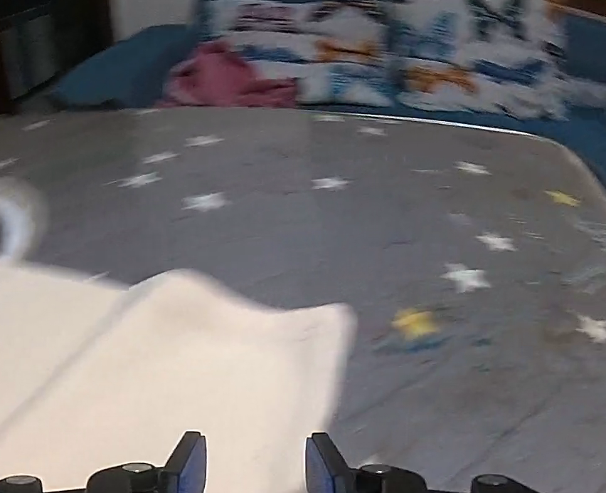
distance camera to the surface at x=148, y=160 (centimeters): 45.8
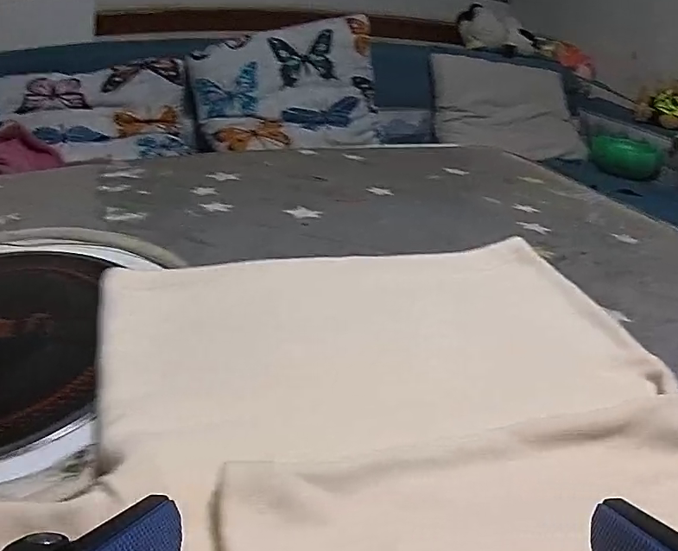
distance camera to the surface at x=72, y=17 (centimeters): 184.0
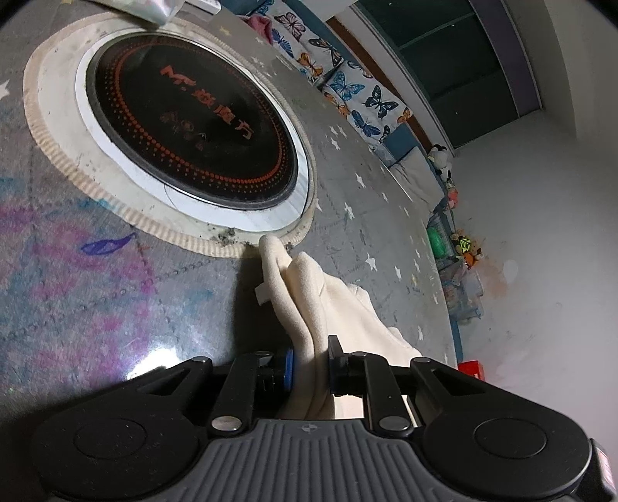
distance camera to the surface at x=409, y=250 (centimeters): 51.2
